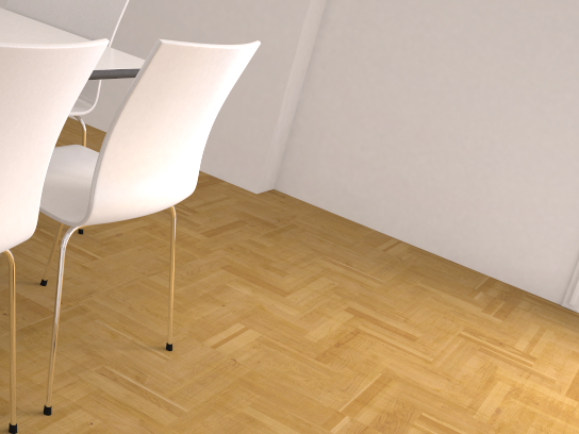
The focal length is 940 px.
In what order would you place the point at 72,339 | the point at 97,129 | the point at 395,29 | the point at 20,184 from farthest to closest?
the point at 97,129 > the point at 395,29 > the point at 72,339 > the point at 20,184

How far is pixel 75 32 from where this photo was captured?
3.22 meters

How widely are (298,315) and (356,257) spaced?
803 mm

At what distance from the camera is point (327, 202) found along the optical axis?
450 centimetres

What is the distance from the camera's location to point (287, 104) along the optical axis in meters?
4.39

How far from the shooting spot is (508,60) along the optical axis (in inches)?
159

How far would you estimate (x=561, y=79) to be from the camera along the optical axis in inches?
156

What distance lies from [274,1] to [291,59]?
274mm

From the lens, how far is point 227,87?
7.84ft

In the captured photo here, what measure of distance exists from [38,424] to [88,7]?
1593 mm

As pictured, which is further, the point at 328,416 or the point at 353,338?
the point at 353,338

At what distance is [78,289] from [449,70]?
2032mm

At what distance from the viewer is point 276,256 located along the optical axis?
370cm

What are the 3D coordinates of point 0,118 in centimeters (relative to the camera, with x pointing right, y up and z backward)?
(-51, 17, -164)

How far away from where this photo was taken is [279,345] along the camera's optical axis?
2.95m

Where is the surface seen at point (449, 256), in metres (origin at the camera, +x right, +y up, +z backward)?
(0.71, -0.18, -4.29)

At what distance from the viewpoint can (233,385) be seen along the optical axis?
2623 millimetres

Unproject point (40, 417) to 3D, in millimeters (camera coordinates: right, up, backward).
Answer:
(-582, -469, -2209)

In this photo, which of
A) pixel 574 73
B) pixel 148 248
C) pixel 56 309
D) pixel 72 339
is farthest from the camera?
pixel 574 73

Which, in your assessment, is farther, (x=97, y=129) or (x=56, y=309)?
(x=97, y=129)

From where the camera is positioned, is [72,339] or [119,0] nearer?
[72,339]

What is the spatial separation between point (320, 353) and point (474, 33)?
1.78 meters

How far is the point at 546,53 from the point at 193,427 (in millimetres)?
2400
